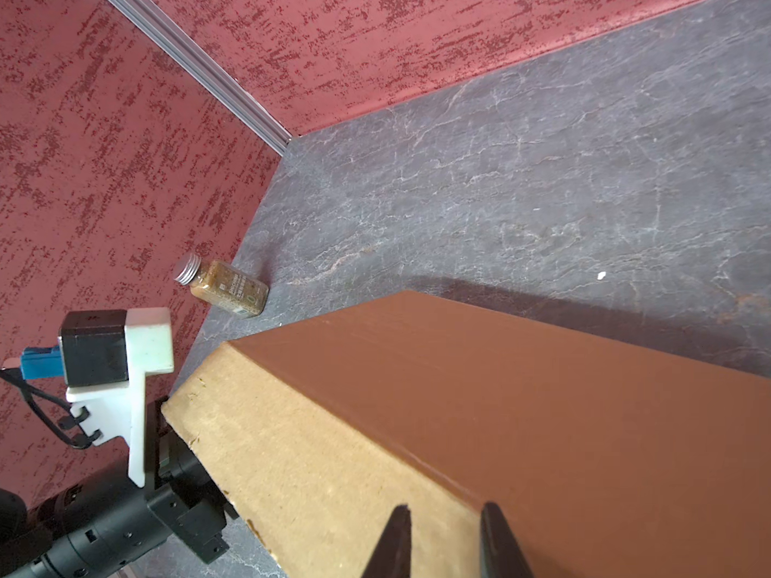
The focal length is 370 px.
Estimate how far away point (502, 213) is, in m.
0.387
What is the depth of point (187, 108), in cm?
67.1
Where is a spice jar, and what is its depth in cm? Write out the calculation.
Position in the image: (215, 281)
Edges: (211, 304), (230, 265)
Size in the image = √((230 − 211)² + (304 − 265)²) = 43 px
Physical size ≈ 5.9 cm
Depth = focal length × physical size / size in the image = 370 × 5.9 / 43 = 50.8 cm
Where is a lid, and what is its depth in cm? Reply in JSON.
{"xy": [187, 268], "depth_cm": 48.8}
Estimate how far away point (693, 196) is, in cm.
29.0
